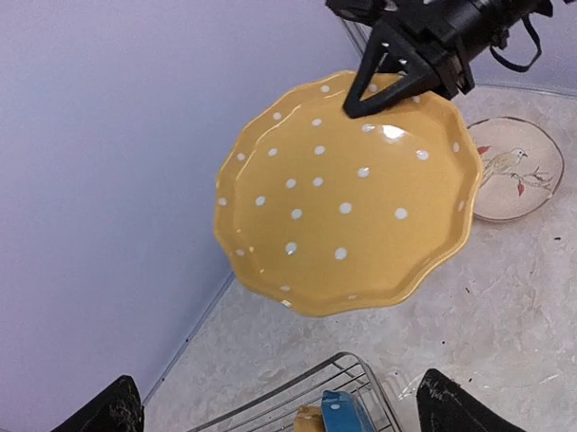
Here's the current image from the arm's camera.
<question>Does the dish rack at column 257, row 429 have to move farther from or closer to the camera to get to the yellow plate at column 339, row 209?</question>
<answer>closer</answer>
<question>is the yellow plate at column 339, row 209 to the right of the robot's gripper? Return a boolean.</question>
<answer>true</answer>
<question>Answer down or up: on screen, which way is the dish rack at column 257, row 429 from the yellow plate at column 339, row 209?</question>
<answer>down</answer>
<question>Is the dish rack at column 257, row 429 on the left-hand side of the gripper? Return a boolean.</question>
<answer>true</answer>
